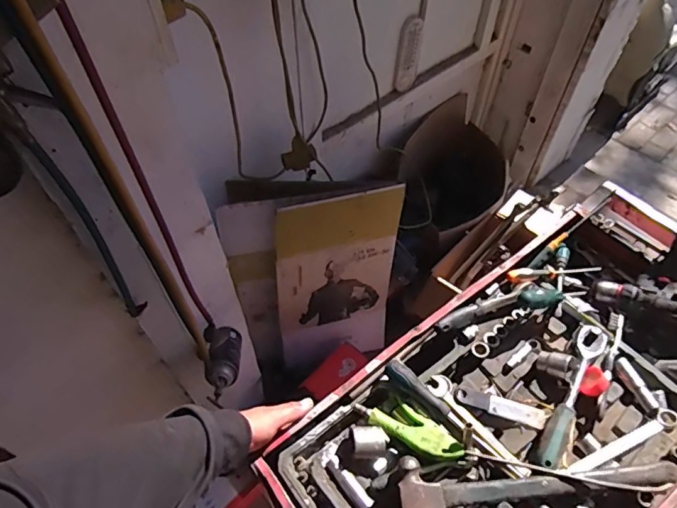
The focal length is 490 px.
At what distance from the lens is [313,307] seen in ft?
4.596

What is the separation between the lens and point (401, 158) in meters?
1.613

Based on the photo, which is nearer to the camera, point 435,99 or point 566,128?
point 435,99

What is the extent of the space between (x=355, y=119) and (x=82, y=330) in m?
0.948

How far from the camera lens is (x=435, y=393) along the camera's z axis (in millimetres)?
714

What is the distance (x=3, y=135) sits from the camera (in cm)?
45.1

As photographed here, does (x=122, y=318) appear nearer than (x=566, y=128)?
Yes

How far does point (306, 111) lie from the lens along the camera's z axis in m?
1.219

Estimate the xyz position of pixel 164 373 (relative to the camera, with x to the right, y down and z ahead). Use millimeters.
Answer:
(-371, 255, 1024)

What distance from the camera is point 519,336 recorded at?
2.603 feet

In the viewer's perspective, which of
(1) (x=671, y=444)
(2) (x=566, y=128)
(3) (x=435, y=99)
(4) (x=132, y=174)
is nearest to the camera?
(4) (x=132, y=174)

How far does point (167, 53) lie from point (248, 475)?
1023mm

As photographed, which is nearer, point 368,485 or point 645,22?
point 368,485

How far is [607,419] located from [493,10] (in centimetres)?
128.3

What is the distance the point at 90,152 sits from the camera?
0.532 meters

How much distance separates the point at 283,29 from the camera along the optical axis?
3.313ft

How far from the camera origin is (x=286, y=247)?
1.244 metres

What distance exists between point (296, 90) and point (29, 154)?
75.1 centimetres

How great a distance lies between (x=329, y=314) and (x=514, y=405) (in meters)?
0.783

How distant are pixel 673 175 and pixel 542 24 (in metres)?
0.989

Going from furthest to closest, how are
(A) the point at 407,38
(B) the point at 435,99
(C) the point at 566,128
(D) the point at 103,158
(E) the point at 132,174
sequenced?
(C) the point at 566,128, (B) the point at 435,99, (A) the point at 407,38, (E) the point at 132,174, (D) the point at 103,158

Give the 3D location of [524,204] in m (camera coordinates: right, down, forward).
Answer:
(0.583, -0.155, 1.577)

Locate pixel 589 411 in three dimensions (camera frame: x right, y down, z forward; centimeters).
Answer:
(35.8, 22.6, 72.3)
